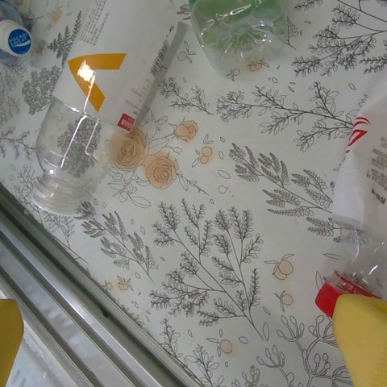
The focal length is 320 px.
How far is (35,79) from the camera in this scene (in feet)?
1.114

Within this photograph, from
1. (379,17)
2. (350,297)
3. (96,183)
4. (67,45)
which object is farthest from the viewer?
(67,45)

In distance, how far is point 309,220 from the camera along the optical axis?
208 mm

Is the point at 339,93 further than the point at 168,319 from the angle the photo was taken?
No

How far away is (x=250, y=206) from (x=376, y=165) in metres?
0.082

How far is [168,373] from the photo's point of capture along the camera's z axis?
23.5cm

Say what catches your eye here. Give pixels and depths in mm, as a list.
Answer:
- red-capped bottle [385, 170]: 173 mm
- green bottle [240, 28]: 194 mm

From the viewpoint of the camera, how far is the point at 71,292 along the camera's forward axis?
11.10 inches

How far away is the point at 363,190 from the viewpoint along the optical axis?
168mm

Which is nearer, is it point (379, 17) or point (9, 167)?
point (379, 17)

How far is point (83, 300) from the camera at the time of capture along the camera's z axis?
0.903ft

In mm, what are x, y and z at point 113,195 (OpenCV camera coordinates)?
(-71, 2, 275)

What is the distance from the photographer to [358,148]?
174mm

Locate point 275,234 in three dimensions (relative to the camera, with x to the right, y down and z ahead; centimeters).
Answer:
(5.5, 2.8, 21.5)

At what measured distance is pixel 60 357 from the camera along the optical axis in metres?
0.276

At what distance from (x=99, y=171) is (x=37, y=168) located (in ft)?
0.351

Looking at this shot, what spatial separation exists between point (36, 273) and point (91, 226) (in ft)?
0.281

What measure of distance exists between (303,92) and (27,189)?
282 mm
